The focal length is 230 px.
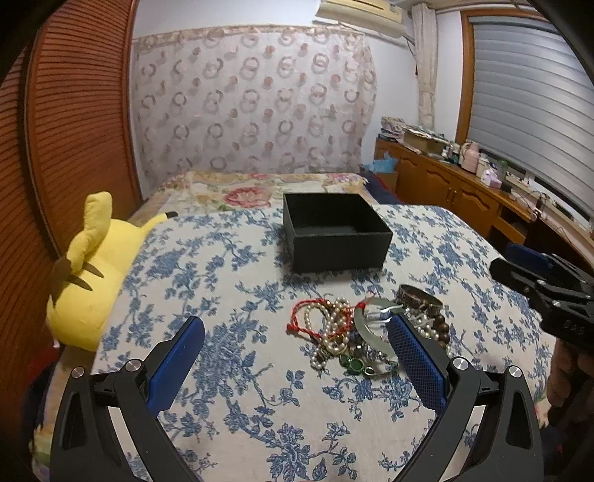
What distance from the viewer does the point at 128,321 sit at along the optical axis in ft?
0.662

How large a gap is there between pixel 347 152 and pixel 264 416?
2.325 m

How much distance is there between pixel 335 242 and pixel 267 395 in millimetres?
179

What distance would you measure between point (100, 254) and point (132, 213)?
2.483 feet

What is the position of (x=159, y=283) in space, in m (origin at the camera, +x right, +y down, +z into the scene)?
(-0.178, 0.041, 0.255)

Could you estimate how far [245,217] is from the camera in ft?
1.303

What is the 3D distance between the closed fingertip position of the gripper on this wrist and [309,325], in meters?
0.100

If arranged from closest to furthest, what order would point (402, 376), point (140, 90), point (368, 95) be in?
point (402, 376), point (140, 90), point (368, 95)

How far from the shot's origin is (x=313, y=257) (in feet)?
0.894

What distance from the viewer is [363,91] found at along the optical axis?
1744 millimetres

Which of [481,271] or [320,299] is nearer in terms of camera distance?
[320,299]

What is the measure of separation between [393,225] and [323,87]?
195.0cm

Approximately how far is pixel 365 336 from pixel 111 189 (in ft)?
3.834

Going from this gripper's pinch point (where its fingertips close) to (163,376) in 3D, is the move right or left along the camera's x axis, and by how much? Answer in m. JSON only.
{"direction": "left", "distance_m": 0.048}

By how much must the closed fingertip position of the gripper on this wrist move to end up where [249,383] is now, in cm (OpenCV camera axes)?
(-4.0, 7.8, 4.0)

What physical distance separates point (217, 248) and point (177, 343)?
0.829 ft

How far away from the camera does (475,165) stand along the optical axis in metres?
1.219

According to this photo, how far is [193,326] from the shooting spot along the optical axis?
0.097 m

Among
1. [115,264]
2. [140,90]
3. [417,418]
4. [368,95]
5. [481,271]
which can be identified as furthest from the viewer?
[368,95]

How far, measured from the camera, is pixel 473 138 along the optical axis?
133.0 centimetres

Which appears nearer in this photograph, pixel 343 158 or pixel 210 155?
pixel 210 155

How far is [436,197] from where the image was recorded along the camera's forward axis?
1439 millimetres

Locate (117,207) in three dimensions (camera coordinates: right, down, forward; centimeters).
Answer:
(-87.4, -21.7, 84.7)

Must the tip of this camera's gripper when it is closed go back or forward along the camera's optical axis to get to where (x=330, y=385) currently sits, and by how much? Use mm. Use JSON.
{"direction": "forward", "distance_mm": 42}

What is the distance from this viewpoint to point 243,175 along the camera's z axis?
1405 mm

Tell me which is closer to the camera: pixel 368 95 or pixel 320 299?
pixel 320 299

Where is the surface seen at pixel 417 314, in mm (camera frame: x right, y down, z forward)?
(135, 70, 224)
